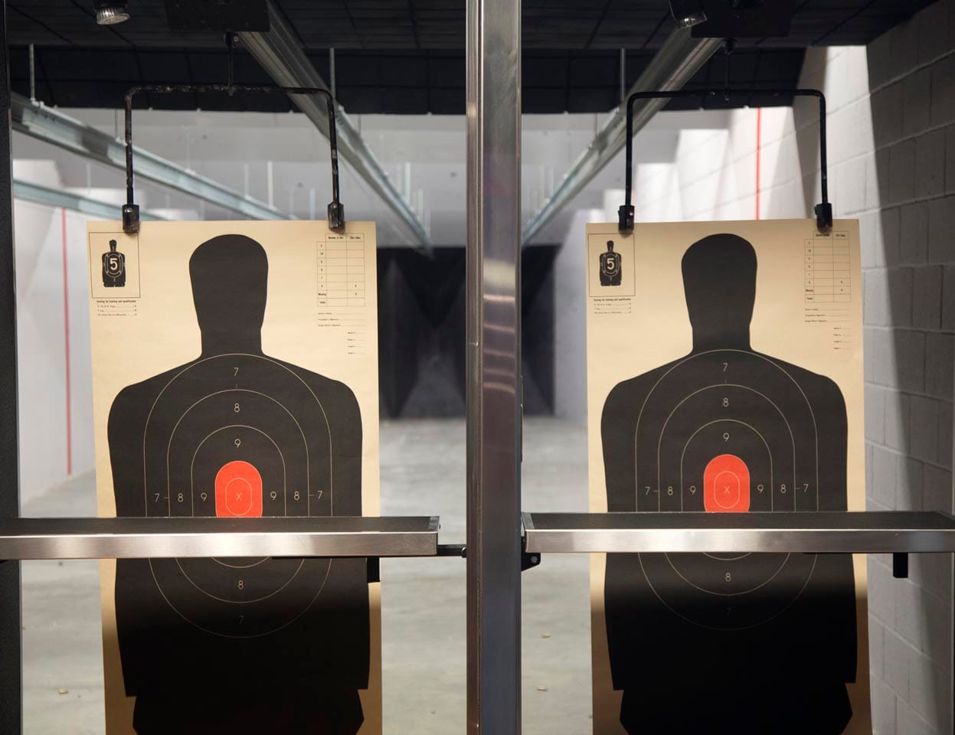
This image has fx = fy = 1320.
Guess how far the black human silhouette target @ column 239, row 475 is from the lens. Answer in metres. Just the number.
2.87
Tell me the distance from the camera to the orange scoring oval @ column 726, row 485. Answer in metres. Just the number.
2.90
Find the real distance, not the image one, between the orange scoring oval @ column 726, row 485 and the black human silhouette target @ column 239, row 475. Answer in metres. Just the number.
1.06
